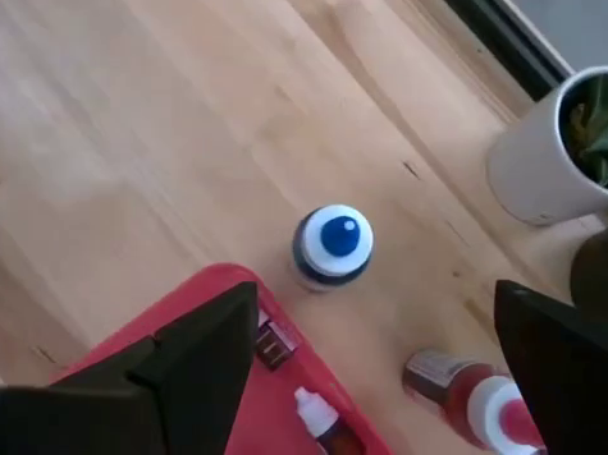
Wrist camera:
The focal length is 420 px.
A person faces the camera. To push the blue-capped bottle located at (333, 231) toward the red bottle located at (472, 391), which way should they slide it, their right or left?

left

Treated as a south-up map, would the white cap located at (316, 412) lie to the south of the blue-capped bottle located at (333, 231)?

no

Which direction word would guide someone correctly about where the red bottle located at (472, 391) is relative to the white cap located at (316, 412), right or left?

right

